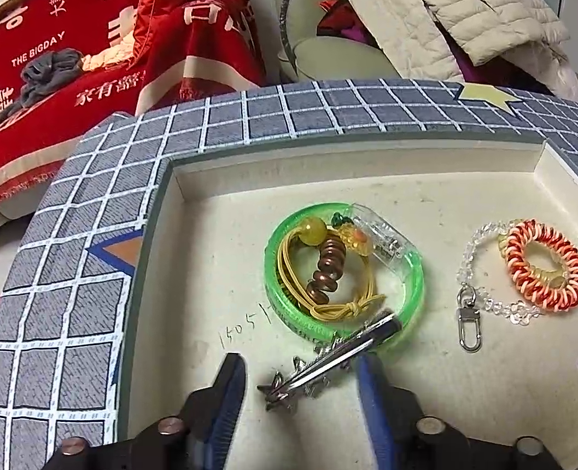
> Say how much deeper the red sofa at 52,64 sits than the cream jacket at 462,11. (in cm) A rough figure will do. Write numbers in words.
forty-three centimetres
> Estimate, in the real 3D scene, the distance from the red sofa at 52,64 to the silver hair clip at 326,366. (in cm) A rough figure will do. Write numbers in words.
one hundred thirty-eight centimetres
> Could you estimate how far the silver hair clip at 326,366 is from the camera? (in cm) A rough figure will do. Write numbers in words.
thirteen centimetres
> What's farther from the viewpoint: pixel 472,201 or pixel 110,463?
pixel 472,201
> Camera-wise, pixel 344,162 or pixel 238,383, which is closer?
pixel 238,383
> Could you estimate how far pixel 385,402 is from the camera? (in cm) A rough figure will do. Write numbers in words.
eight centimetres
> How far does pixel 402,349 lie from the point of view of this shot? (in cm) A rough figure will do. Write numbers in words.
fourteen centimetres
> What distance is pixel 112,81 from the camera at? (in cm) A rough figure will do. Write numbers in words.
eighty centimetres
